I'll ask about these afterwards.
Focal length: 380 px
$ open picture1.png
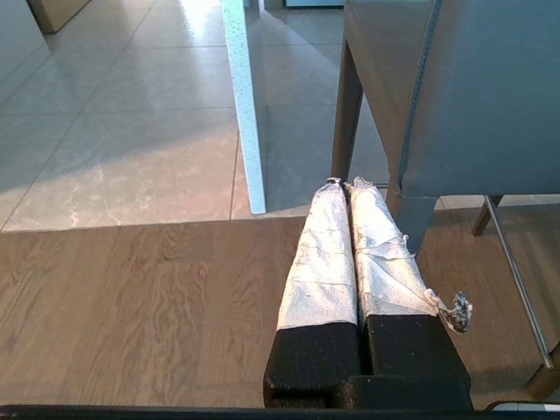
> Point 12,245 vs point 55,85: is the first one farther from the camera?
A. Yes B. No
B
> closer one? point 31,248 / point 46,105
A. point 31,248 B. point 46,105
A
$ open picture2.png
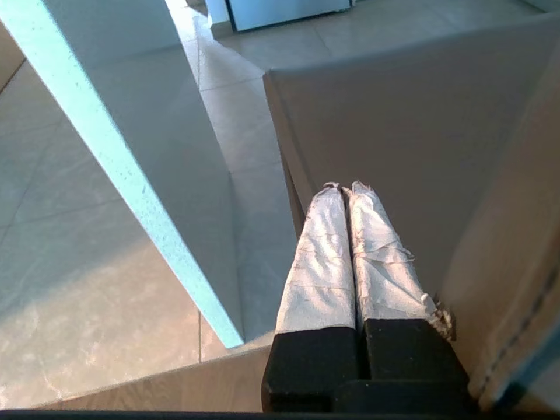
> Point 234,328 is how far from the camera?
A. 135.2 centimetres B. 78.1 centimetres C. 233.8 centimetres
B
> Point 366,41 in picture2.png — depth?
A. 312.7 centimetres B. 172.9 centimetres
B
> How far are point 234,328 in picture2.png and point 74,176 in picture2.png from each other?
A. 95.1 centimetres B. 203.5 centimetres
A
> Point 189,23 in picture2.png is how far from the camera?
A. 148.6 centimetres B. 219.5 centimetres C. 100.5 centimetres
B
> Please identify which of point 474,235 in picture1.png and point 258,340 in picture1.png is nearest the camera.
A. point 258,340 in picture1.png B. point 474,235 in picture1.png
A
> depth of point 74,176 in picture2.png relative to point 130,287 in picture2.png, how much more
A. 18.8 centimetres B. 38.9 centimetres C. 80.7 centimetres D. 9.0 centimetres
B
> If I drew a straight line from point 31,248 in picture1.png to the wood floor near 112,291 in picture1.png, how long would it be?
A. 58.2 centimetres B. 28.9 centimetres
B
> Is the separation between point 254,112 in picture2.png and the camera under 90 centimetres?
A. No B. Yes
A
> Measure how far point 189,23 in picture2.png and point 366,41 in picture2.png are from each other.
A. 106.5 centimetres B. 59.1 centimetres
A
